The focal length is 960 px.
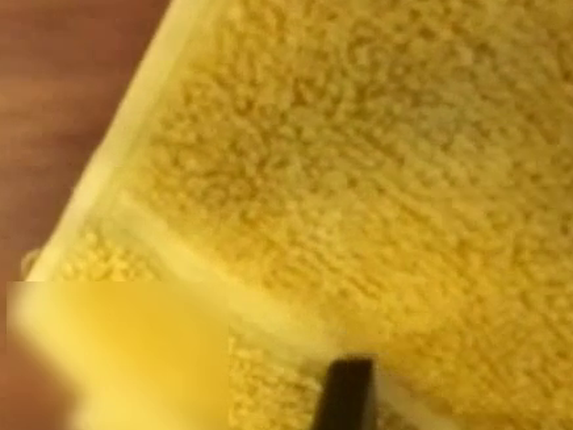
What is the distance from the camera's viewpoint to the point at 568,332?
0.515 feet

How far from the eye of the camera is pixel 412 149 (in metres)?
0.15

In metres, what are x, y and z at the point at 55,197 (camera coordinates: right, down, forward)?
(-0.043, -0.003, 0.199)

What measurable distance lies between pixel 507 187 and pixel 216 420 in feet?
0.22

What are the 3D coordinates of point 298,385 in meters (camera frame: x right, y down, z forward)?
(0.002, 0.030, 0.169)

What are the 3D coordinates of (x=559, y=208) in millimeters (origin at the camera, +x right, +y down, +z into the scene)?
(44, -1, 152)

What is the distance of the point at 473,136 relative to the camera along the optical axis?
0.15 m

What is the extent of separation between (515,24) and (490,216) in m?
0.03

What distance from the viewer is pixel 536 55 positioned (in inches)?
5.77

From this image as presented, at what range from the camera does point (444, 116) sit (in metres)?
0.15

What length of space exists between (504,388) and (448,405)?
10 millimetres

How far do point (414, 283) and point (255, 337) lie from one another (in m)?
0.03

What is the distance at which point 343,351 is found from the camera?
0.546 feet

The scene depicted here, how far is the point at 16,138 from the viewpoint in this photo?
196mm

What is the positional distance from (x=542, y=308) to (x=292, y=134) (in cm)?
5.0

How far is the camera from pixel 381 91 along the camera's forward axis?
0.501 feet

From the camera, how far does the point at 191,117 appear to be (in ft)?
0.53

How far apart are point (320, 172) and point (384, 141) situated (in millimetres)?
12
